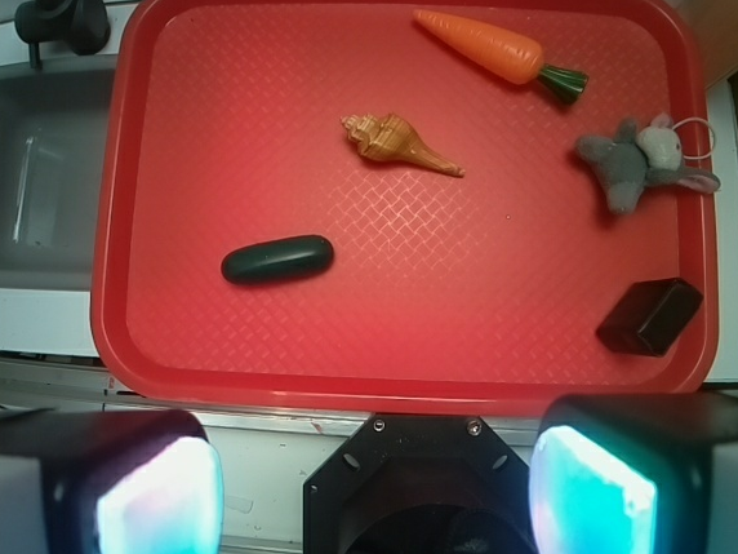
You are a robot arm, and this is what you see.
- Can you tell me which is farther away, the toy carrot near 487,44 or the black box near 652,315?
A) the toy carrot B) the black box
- A
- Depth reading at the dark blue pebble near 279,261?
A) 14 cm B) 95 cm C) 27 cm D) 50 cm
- C
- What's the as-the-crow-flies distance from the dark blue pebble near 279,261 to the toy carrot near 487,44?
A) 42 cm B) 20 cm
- B
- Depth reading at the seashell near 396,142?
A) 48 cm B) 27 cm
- B
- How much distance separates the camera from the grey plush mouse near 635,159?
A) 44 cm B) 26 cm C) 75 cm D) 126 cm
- B
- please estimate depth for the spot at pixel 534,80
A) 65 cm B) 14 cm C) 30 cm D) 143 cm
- C
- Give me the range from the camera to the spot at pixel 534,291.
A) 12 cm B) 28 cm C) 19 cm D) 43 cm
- B
